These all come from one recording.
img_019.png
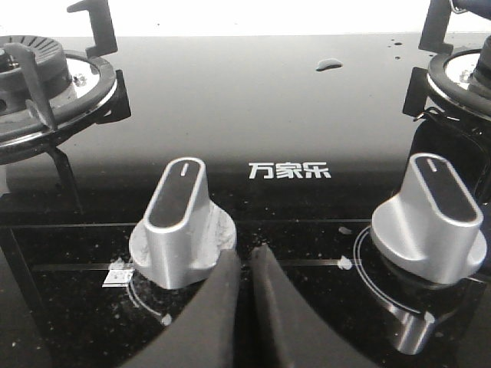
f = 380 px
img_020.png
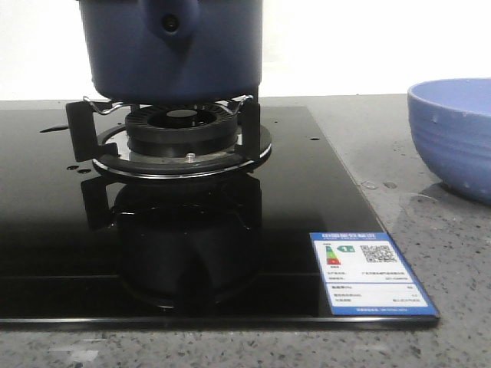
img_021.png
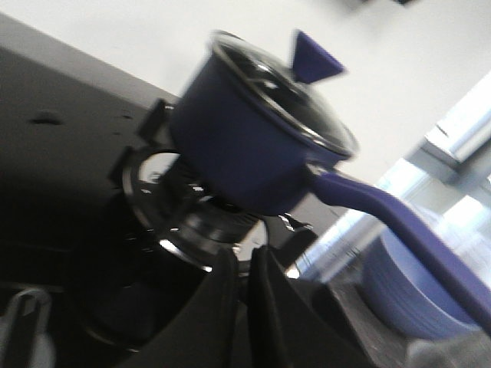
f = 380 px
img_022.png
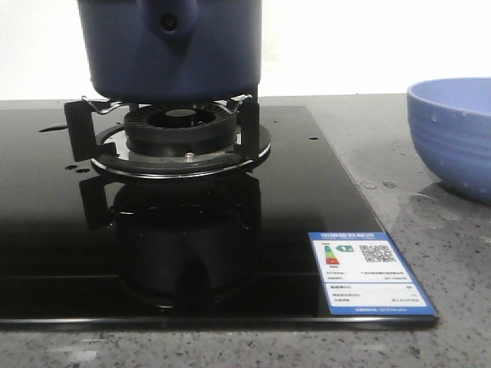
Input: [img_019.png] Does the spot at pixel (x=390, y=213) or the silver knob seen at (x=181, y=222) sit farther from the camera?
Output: The spot at pixel (x=390, y=213)
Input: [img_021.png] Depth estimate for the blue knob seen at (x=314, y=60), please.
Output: 32.2 cm
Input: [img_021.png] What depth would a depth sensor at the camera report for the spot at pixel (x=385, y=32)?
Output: 66.3 cm
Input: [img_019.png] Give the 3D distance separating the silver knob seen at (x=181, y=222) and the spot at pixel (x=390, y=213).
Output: 8.7 cm
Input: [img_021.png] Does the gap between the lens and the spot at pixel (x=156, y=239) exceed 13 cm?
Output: Yep
